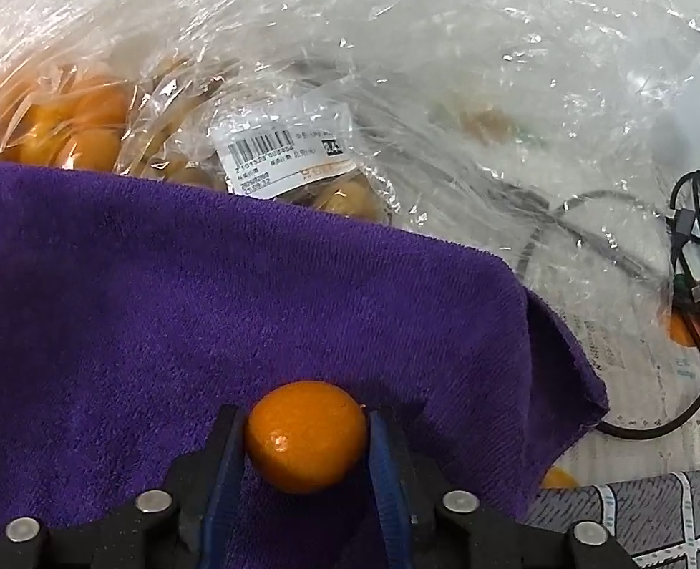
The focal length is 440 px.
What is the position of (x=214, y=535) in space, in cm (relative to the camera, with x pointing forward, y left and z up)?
(6.7, 2.3, -4.5)

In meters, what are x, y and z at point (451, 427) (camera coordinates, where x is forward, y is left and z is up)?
(0.116, -0.029, -0.039)

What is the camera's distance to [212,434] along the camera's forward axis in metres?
0.096

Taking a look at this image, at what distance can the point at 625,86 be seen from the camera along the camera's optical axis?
162 millimetres

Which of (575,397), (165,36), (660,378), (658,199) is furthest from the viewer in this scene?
(658,199)

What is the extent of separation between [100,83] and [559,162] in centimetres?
23.5

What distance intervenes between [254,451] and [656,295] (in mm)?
196

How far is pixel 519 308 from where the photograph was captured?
127 mm

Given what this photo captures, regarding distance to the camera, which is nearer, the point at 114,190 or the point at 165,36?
the point at 114,190

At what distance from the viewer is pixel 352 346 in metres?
0.140

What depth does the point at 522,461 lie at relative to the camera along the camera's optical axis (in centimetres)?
10.3

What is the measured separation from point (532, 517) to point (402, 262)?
3.71 inches

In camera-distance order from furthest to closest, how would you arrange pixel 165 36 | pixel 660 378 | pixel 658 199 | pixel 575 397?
pixel 658 199 → pixel 165 36 → pixel 660 378 → pixel 575 397

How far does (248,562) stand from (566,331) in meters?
0.125

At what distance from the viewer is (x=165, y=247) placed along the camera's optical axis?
5.82 inches

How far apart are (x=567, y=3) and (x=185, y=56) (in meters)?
0.170

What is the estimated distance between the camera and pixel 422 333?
135 mm

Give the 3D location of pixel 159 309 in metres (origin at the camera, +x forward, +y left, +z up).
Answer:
(0.147, 0.067, -0.009)

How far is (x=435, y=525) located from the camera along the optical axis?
71 millimetres

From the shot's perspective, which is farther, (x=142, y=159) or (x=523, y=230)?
(x=523, y=230)

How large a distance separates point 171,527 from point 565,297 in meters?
0.166

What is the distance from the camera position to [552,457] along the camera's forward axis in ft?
0.434

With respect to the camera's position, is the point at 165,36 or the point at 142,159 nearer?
the point at 142,159
